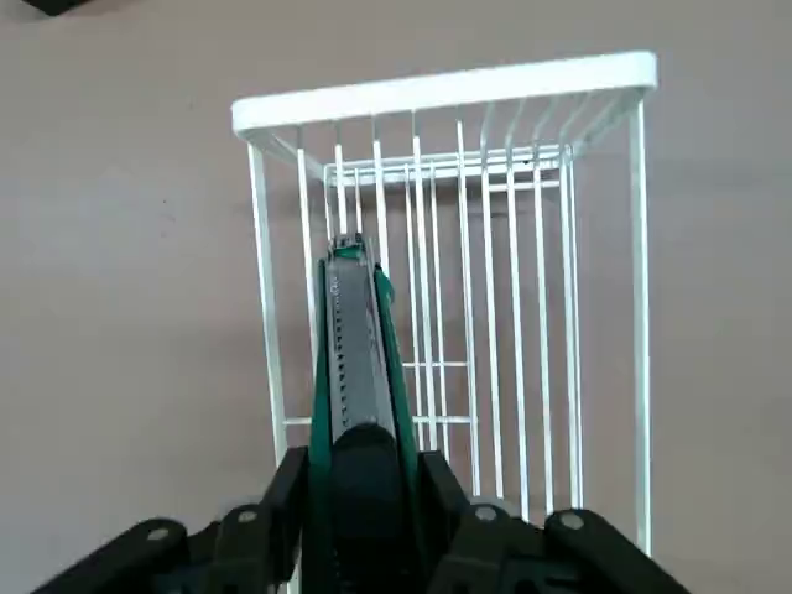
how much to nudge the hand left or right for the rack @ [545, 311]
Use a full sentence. I need to move sideways to line up with the rack @ [545, 311], and the move is 12 cm to the right.
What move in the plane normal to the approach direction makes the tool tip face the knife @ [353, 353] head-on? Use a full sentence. To line the gripper up with the knife @ [353, 353], it should move 1 cm to the left and 4 cm up.
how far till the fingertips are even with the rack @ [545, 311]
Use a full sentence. Looking down the gripper's axis, the fingertips are behind the rack @ [545, 311] by 22 cm.
